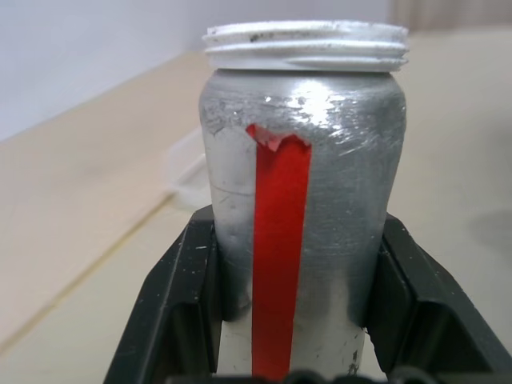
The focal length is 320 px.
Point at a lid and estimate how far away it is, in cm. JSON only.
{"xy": [342, 44], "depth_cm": 5.3}
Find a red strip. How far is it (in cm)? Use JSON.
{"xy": [283, 156], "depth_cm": 5.6}
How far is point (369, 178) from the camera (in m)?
0.059
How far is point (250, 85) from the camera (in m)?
0.058
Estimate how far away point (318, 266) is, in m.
0.062
